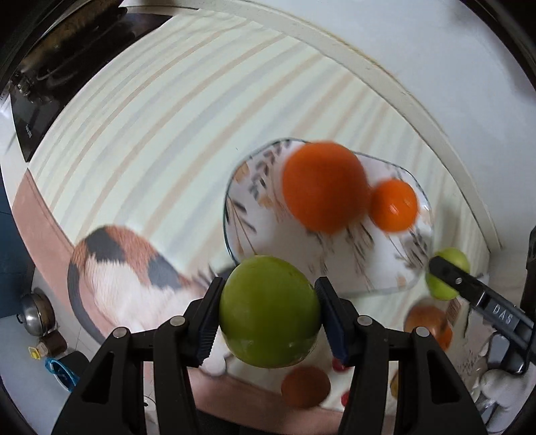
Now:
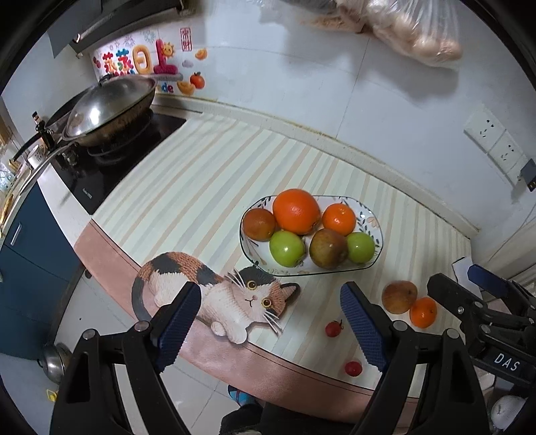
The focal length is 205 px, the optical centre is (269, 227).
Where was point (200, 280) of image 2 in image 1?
[153, 280]
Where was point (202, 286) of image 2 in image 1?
[157, 290]
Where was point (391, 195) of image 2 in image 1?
[441, 177]
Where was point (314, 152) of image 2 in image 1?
[358, 85]
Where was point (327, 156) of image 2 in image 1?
[375, 95]
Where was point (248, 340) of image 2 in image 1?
[227, 372]
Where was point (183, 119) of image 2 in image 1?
[169, 16]
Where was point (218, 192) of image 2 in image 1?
[197, 118]
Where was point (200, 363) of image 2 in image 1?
hidden
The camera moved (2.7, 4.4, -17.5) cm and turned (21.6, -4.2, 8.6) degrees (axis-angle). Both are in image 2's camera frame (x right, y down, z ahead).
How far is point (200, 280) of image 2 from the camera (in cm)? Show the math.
In image 1: (153, 280)
Lens distortion: too large to triangulate
Estimated depth ≈ 33.0 cm
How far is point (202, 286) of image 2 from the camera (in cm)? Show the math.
In image 1: (157, 290)
Lens distortion: too large to triangulate
Estimated depth ≈ 32.6 cm
